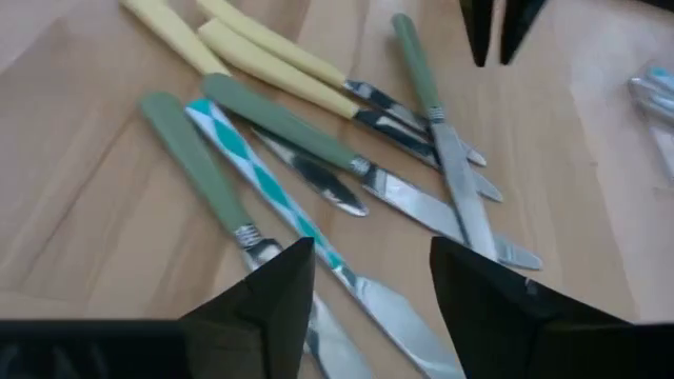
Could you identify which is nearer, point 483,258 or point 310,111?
point 483,258

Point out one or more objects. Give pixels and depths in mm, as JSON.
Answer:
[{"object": "teal-patterned knife", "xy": [270, 192], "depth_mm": 173}]

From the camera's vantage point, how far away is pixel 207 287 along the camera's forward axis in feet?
0.493

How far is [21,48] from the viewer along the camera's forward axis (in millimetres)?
190

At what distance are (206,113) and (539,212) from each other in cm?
20.7

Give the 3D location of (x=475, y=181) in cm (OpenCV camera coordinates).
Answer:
(8.4, -0.5, 21.4)

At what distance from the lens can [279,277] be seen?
7.6cm

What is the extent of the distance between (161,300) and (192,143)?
0.251 feet

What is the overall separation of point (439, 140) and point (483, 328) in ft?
0.540

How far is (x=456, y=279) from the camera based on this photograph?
3.43 inches

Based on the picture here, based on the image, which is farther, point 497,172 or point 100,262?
point 497,172

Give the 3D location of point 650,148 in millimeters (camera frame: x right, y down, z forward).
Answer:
(251, -34, 275)

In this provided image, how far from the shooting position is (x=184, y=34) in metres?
0.210

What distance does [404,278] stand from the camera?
17.3 cm

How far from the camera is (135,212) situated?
0.159 m

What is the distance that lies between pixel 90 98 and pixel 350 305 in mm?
177

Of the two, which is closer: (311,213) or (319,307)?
(319,307)

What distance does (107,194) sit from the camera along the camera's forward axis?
0.160 meters
